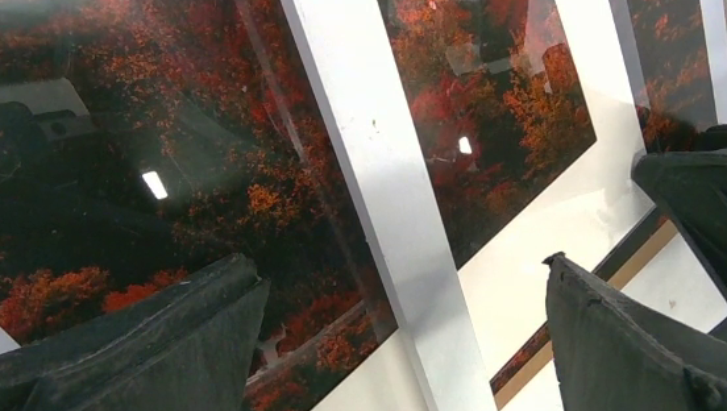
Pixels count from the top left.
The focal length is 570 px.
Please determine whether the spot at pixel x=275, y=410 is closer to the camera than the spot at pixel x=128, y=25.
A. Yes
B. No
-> B
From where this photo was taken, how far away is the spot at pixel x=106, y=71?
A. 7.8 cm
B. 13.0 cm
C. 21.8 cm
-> B
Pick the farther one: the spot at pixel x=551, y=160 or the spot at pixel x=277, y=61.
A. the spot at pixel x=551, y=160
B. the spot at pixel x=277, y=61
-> A
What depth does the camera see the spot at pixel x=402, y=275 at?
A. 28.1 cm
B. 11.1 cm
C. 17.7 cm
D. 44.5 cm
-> C
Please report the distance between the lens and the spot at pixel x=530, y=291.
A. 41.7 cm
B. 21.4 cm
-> B
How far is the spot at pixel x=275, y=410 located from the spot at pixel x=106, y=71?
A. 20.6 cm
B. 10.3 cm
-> B
